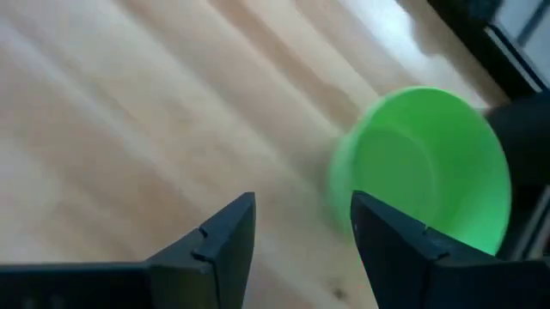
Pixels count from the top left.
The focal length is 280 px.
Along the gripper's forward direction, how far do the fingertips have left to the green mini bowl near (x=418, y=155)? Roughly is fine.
10 cm
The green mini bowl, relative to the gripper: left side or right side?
Right
